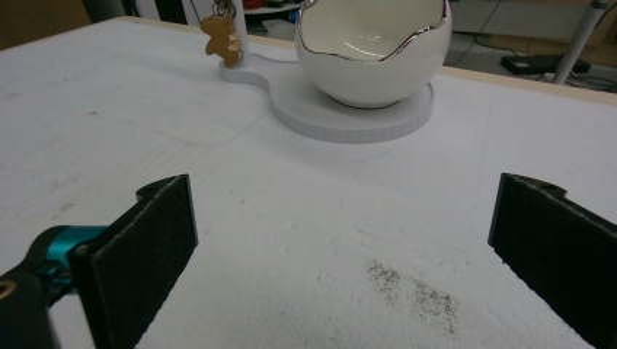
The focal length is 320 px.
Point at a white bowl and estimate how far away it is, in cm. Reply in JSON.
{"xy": [371, 42], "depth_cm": 32.2}
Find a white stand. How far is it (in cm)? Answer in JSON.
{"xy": [325, 119], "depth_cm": 28.1}
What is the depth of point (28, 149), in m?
0.283
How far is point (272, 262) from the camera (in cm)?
18.9
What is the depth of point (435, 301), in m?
0.167
